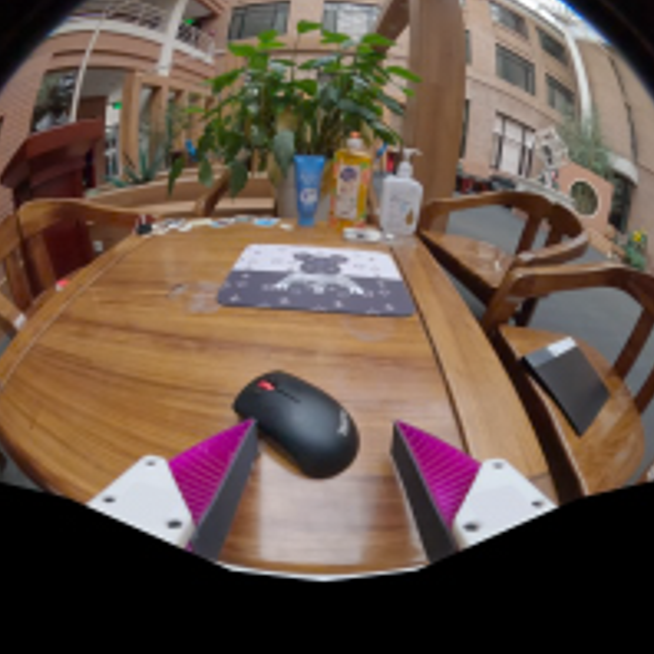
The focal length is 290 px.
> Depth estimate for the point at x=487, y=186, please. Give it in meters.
5.332 meters, roughly.
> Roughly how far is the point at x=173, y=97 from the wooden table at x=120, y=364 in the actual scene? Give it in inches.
~290.8 inches
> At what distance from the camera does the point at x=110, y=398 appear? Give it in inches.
I'd estimate 8.0 inches.
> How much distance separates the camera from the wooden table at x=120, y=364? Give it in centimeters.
About 23.7 centimeters.
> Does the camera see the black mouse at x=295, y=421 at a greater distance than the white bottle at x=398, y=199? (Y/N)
N.
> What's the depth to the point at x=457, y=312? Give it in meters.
0.368 meters, roughly.
